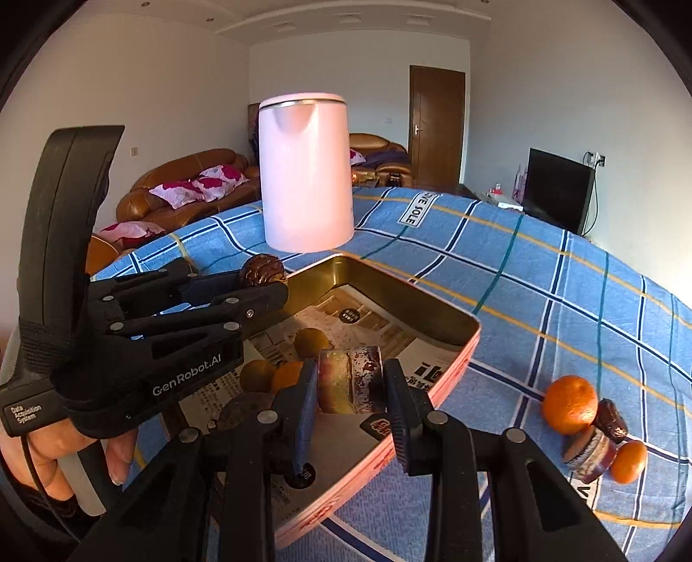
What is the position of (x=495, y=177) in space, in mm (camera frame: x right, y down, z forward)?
(1704, -1404, 2526)

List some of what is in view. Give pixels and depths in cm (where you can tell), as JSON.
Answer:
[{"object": "dark date-like fruit", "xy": [612, 419]}, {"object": "reddish rind", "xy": [350, 382], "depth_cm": 10.8}, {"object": "tray", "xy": [407, 298], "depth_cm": 21.5}]

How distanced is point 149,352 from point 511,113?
3.132 m

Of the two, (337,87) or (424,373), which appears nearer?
(424,373)

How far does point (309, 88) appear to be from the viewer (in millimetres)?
3097

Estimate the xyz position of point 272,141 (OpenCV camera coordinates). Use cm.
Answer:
(-9.5, -19.3, 27.8)

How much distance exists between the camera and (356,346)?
0.704 feet

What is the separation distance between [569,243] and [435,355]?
283mm

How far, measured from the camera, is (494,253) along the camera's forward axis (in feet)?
1.022

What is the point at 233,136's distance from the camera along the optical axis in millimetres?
3158

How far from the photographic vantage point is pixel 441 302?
0.617 feet

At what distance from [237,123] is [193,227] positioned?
13.257 feet

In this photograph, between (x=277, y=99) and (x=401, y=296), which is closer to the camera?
(x=401, y=296)

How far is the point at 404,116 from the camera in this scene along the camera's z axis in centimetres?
329.3

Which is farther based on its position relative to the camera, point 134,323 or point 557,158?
point 557,158

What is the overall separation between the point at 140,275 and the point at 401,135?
4.264m

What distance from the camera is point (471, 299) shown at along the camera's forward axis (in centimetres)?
26.1

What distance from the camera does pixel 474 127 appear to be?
2977 millimetres
